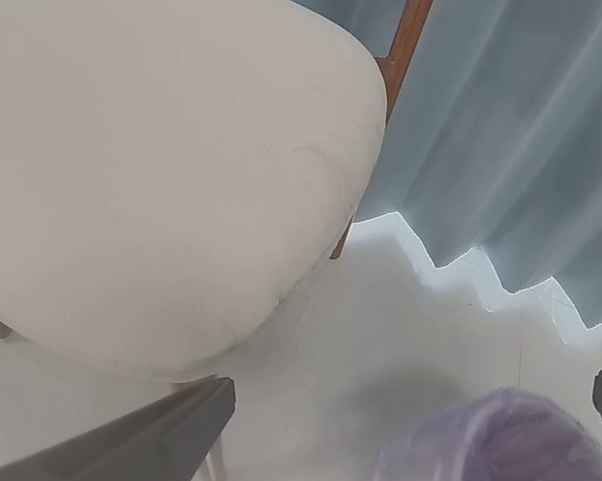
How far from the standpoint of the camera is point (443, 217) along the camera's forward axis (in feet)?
2.11

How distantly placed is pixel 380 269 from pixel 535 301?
0.37 meters

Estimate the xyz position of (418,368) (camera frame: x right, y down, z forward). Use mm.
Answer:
(185, 214, 606)

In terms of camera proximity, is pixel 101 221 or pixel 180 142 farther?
pixel 180 142

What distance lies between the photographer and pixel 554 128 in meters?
0.46

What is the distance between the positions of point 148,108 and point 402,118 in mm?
448

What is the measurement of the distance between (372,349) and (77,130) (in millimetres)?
537

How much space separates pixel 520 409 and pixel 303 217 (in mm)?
337

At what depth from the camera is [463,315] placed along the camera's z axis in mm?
683

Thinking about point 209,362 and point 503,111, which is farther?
point 503,111

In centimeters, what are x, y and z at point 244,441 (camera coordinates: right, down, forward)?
(-8.5, 26.9, 50.7)

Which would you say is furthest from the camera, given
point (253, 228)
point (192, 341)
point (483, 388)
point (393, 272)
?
point (393, 272)

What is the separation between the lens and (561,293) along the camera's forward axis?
2.366 feet

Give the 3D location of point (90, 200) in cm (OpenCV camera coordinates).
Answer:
(-9.3, -1.5, 16.6)

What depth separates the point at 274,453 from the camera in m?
0.50

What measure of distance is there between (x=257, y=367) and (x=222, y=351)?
0.45 m

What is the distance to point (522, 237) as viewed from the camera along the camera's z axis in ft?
2.06

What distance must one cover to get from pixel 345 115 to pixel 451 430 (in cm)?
31.2

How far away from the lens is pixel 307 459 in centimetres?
50.2

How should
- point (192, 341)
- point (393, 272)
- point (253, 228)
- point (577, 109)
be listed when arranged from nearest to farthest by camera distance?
1. point (192, 341)
2. point (253, 228)
3. point (577, 109)
4. point (393, 272)

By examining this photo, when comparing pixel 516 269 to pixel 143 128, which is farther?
pixel 516 269

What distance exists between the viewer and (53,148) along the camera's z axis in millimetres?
180

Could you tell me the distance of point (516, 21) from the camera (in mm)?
421
